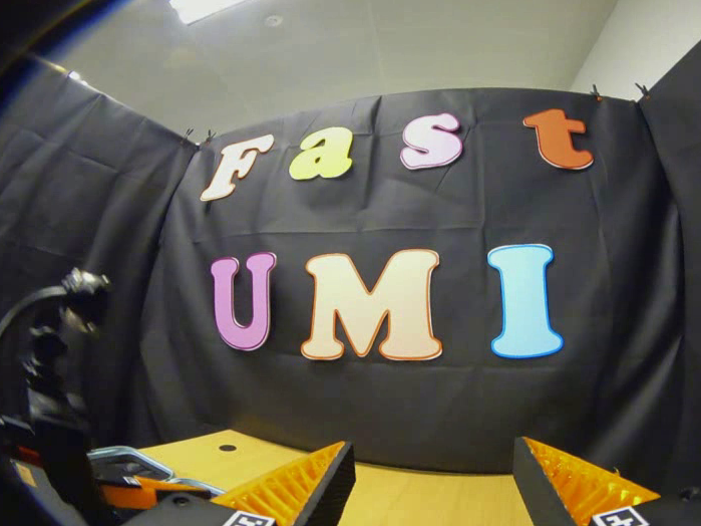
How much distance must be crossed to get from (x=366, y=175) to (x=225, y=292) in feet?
1.932

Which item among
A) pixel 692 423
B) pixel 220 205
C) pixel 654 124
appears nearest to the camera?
pixel 692 423

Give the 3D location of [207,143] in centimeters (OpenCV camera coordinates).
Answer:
(-73.6, -66.6, 135.5)

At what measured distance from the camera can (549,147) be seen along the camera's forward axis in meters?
0.759

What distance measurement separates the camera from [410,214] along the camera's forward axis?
2.785ft

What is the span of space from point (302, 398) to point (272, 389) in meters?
0.097

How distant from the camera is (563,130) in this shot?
0.756 metres

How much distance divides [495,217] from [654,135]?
27.57 inches

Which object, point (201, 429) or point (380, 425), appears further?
point (201, 429)

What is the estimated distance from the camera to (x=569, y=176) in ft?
2.332

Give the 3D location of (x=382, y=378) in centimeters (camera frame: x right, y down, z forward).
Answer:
(7.0, 32.5, 74.6)

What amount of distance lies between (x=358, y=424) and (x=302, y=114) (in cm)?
123.1

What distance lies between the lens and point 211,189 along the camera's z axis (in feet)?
3.885

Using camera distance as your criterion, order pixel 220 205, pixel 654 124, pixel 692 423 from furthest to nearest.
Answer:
pixel 220 205 → pixel 654 124 → pixel 692 423

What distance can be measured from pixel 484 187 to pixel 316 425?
87.5 cm

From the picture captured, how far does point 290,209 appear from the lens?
98.8 cm

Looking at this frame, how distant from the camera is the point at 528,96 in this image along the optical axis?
2.750 feet

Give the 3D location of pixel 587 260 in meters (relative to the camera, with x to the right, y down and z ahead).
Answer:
(0.571, -0.025, 0.629)

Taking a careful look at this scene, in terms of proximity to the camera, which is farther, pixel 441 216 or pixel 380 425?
pixel 441 216

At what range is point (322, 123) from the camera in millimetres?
1088

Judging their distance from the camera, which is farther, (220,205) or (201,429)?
(220,205)

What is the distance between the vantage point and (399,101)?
1004 mm

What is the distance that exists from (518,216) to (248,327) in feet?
2.709
